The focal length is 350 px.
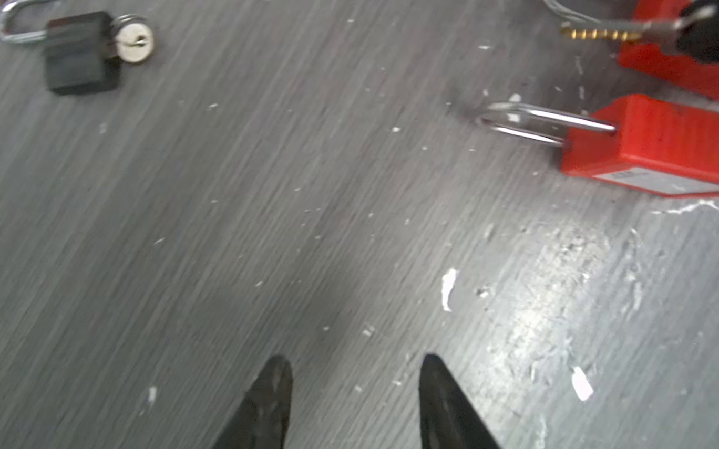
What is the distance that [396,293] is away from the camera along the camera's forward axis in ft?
0.499

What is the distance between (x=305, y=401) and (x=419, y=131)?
4.59 inches

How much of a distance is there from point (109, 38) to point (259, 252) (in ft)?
0.377

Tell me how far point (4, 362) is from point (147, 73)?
13.9cm

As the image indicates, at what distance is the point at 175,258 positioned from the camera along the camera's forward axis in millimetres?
158

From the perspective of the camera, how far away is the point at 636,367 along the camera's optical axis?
147 mm

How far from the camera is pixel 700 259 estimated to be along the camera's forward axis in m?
0.143

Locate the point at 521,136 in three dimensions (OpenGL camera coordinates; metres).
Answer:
(0.067, 0.035, -0.145)

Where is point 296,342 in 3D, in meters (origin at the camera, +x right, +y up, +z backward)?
(-0.027, -0.045, -0.156)

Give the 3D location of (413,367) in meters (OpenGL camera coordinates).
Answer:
(0.022, -0.053, -0.153)

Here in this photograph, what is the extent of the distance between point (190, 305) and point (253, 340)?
1.25 inches

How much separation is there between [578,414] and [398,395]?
69 millimetres

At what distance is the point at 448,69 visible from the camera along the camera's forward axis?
0.146 m

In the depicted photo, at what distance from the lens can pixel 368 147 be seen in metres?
0.150

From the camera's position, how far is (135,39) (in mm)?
150

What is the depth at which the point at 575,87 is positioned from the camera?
0.469 feet

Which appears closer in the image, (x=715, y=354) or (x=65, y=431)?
(x=715, y=354)

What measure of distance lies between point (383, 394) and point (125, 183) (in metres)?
0.144

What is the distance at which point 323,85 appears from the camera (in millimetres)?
150
